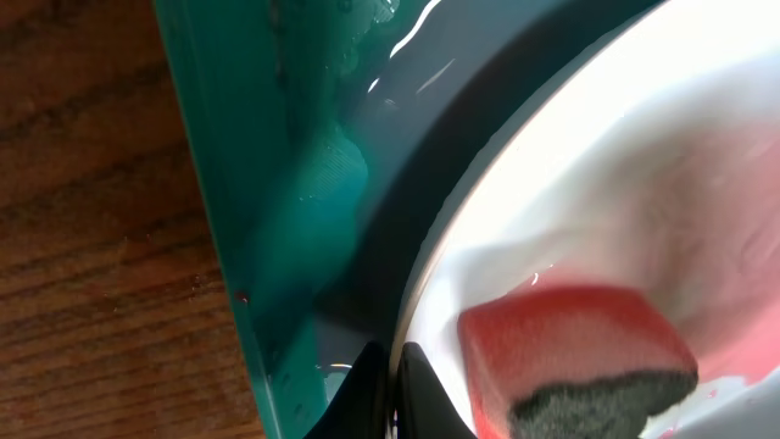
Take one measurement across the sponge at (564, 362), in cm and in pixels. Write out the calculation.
True size ≈ 5.6 cm
Edge pixels: (464, 362), (695, 362)
Size in the image = 695 - 464 = 231 px
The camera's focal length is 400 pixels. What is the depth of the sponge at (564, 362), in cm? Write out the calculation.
Depth = focal length × true size / size in the image = 400 × 5.6 / 231 = 9.7 cm
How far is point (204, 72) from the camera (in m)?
0.067
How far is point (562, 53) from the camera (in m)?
0.079
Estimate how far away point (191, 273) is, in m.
0.088
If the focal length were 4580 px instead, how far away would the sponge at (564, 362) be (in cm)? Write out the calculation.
Depth = focal length × true size / size in the image = 4580 × 5.6 / 231 = 111.0 cm
